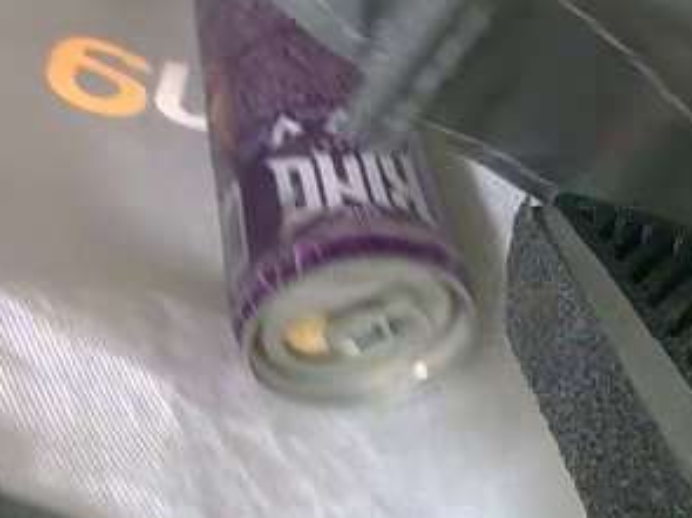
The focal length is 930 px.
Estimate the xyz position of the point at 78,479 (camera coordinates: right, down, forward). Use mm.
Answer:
(-56, 46, 192)

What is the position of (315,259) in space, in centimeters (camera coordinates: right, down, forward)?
(-0.8, 0.0, 22.2)

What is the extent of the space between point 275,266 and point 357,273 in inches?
0.79

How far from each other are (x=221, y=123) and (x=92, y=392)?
0.097 metres

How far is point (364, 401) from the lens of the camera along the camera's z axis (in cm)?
24.8

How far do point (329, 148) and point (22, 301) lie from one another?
0.086 m

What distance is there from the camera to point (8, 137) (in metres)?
0.259

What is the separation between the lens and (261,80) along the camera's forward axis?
0.859ft

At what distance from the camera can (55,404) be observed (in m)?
0.195

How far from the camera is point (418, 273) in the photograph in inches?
9.00

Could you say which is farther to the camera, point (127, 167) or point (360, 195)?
point (127, 167)

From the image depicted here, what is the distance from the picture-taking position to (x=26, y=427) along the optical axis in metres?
0.188

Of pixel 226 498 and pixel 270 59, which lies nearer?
pixel 226 498

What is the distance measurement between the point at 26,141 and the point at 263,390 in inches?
3.99

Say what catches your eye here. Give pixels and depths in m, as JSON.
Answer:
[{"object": "can", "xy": [315, 155], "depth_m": 0.237}]

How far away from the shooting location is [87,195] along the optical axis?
0.255 metres

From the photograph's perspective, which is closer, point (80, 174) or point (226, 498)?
point (226, 498)

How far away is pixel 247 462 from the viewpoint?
0.223 meters
